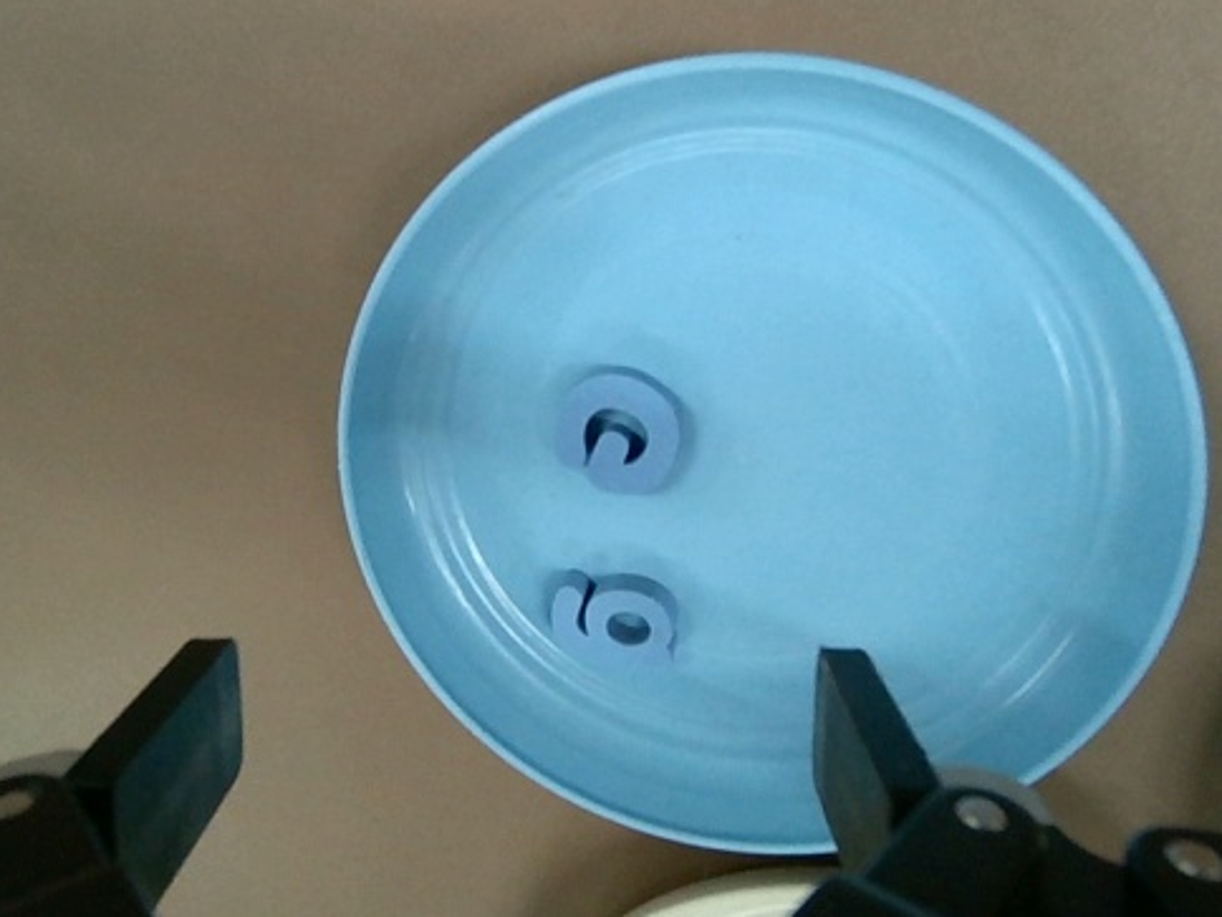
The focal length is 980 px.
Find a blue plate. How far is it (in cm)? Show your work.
Position in the image: (915, 342)
Edges: (368, 582), (1172, 311)
Size in the image = √((1172 − 368)² + (582 − 311)²) = 848 px
True size ≈ 19.6 cm
Distance = focal length × true size / size in the image = 980 × 19.6 / 848 = 22.7 cm
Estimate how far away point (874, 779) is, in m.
0.118
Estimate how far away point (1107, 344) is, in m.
0.214
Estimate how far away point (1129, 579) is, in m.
0.219
